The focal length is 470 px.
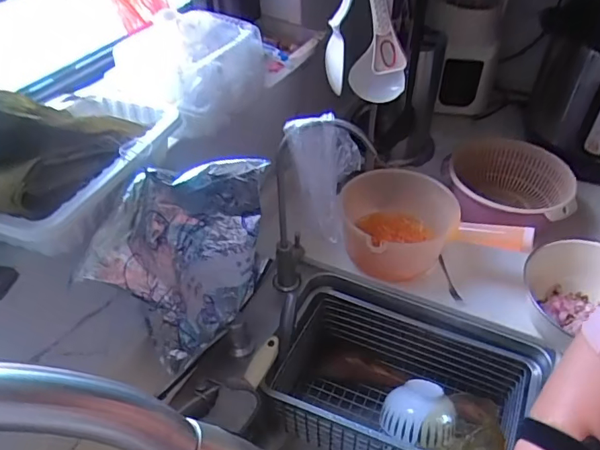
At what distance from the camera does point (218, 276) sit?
1.905ft

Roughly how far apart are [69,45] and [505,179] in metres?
0.757

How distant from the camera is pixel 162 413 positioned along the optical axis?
0.760ft

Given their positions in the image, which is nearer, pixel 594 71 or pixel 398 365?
pixel 398 365

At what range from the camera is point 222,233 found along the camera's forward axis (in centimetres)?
55.8

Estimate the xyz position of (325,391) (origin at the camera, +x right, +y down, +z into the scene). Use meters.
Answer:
(0.045, 0.284, 0.772)

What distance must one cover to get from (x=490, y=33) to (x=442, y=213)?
0.549 m

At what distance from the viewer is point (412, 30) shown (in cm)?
81.5

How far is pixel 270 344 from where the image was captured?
0.628 m

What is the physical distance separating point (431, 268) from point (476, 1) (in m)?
0.618

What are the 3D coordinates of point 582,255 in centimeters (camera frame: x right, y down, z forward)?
(43.1, 4.8, 68.9)

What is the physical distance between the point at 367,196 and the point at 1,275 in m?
0.542

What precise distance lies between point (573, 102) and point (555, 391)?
0.792m

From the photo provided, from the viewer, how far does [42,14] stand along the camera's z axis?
735 mm

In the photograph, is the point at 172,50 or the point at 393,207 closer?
the point at 172,50

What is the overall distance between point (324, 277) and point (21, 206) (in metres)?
0.481

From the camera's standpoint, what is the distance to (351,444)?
0.674 m

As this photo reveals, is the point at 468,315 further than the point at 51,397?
Yes

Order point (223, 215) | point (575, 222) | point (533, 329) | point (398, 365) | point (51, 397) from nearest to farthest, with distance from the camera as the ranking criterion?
point (51, 397)
point (223, 215)
point (533, 329)
point (398, 365)
point (575, 222)

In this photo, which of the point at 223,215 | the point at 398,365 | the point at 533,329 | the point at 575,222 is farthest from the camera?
the point at 575,222

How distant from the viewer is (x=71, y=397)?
0.199 m

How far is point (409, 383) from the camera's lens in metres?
0.685

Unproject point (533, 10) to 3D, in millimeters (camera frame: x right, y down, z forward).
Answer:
(526, -467, 1099)
